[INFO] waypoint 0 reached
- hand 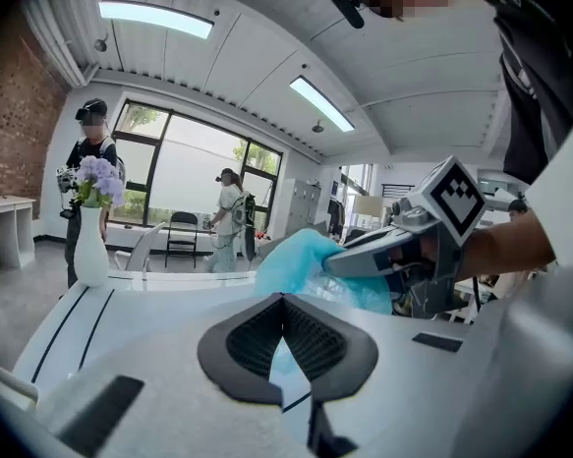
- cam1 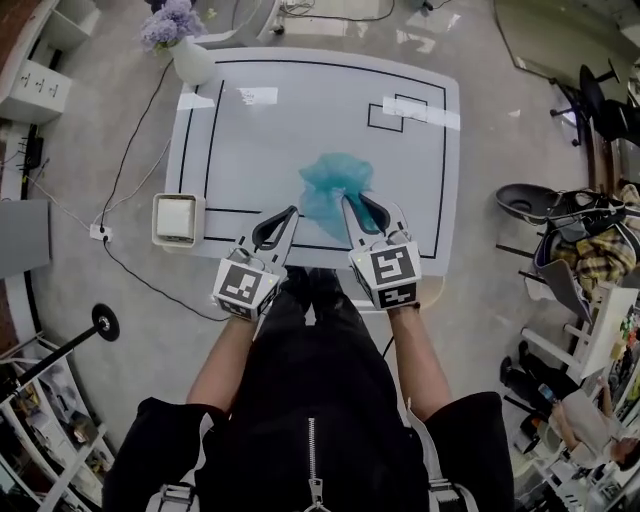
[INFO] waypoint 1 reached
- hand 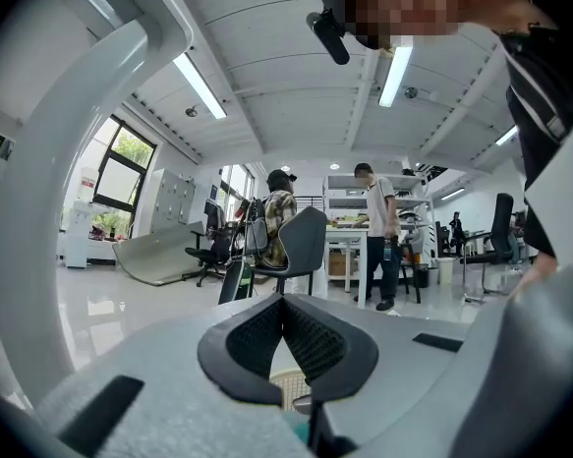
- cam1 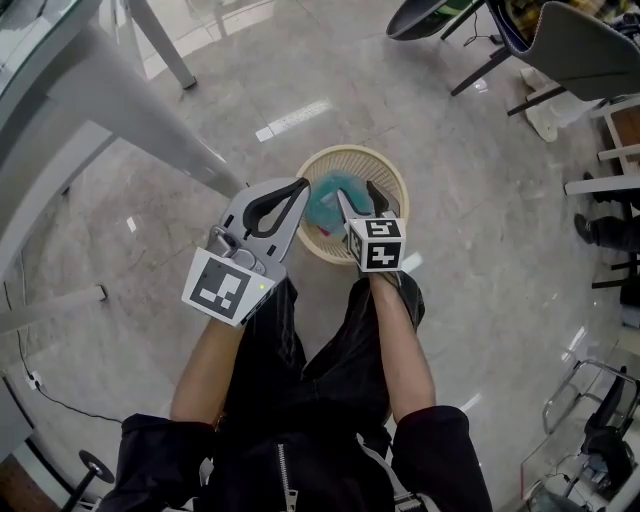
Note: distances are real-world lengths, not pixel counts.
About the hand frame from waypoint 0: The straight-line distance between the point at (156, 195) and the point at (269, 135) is 2.58m.
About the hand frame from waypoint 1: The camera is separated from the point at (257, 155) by 3.27m.
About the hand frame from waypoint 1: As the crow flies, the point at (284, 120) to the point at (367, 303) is 3.17m.
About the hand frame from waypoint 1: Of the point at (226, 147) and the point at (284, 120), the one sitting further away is the point at (226, 147).
